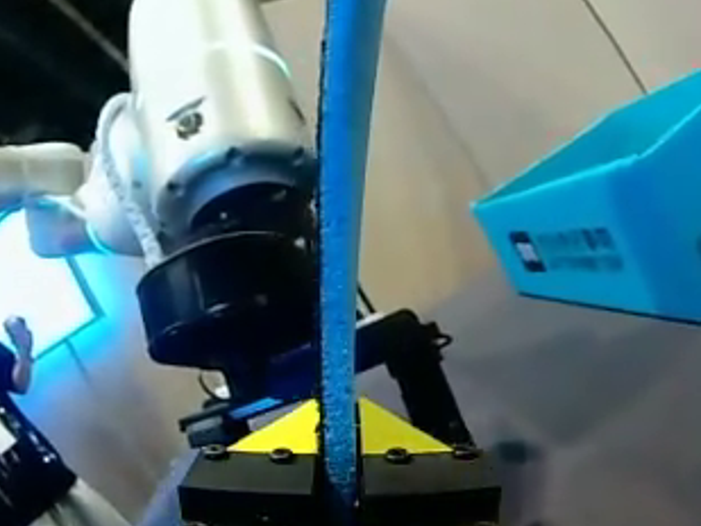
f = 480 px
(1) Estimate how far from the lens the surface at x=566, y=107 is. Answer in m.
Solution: 1.73 m
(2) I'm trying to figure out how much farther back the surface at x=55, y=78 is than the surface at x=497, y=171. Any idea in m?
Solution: 2.54 m
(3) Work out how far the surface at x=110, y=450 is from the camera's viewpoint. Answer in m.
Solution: 1.75 m
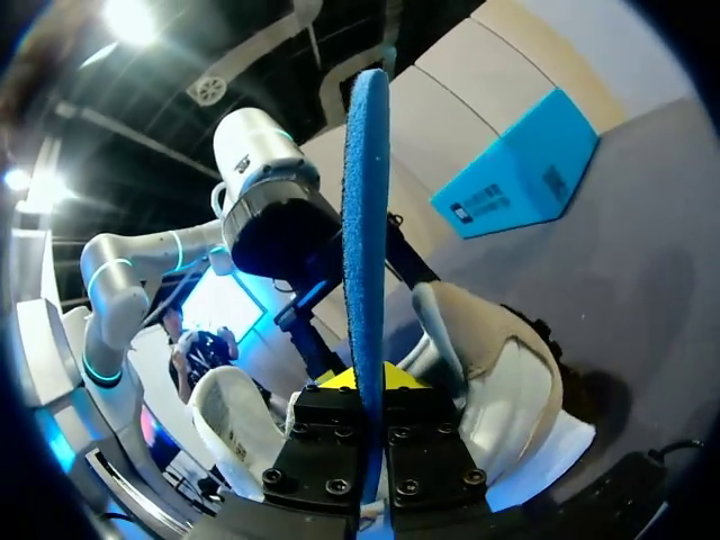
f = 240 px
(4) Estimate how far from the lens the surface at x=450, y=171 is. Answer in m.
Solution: 1.70 m
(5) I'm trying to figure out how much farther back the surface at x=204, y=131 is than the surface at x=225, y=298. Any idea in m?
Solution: 1.10 m
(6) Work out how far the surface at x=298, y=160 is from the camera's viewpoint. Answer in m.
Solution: 0.20 m
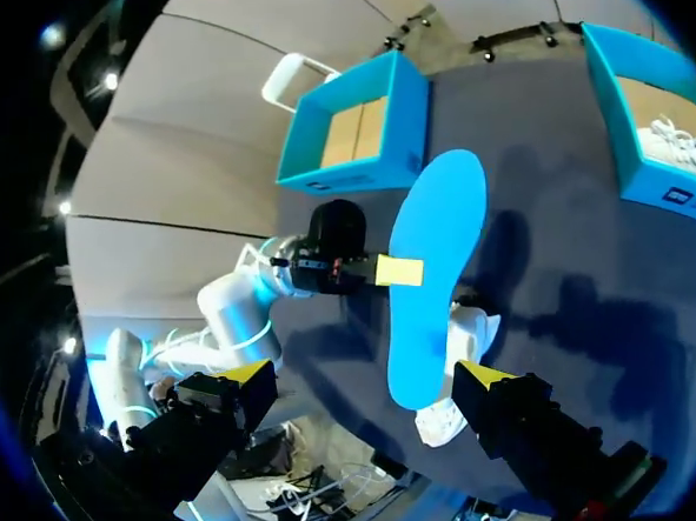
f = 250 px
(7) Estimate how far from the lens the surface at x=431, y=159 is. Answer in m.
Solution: 0.48 m
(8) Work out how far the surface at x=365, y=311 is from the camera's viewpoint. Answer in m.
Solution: 0.57 m
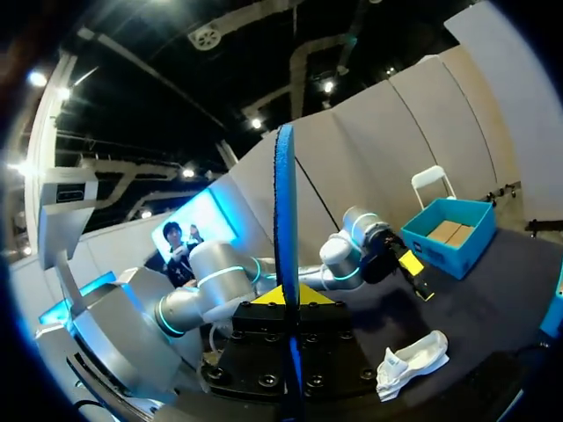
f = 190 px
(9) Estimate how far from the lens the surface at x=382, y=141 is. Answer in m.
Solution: 1.76 m
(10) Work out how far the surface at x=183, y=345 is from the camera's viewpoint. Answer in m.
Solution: 0.37 m
